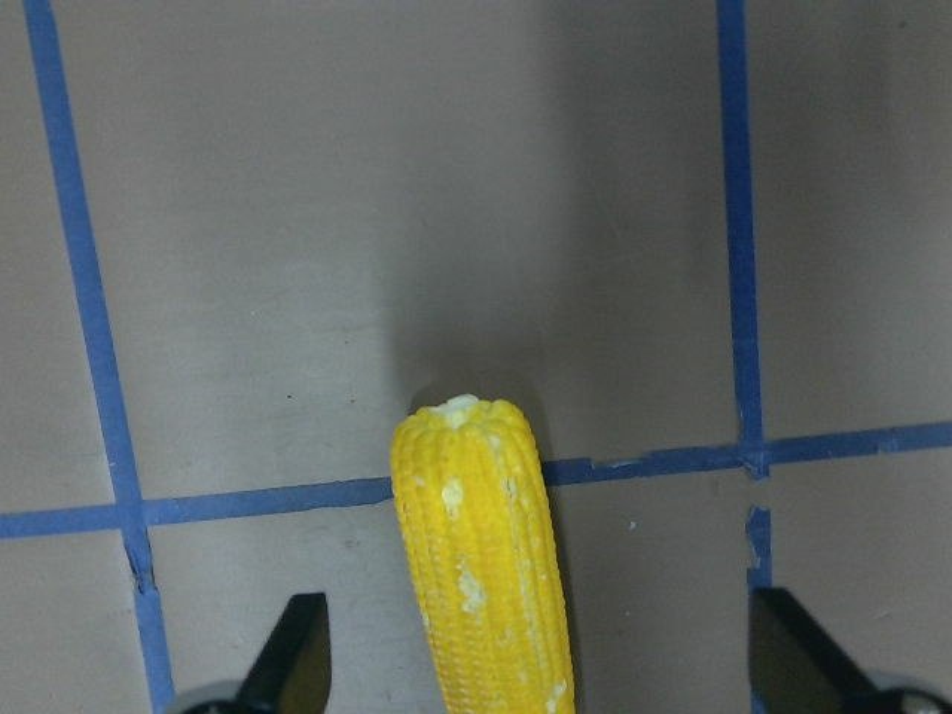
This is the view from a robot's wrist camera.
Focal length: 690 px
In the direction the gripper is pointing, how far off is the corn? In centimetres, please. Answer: 5.4 centimetres
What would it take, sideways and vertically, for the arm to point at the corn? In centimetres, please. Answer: left: 1.6 centimetres, up: 0.7 centimetres
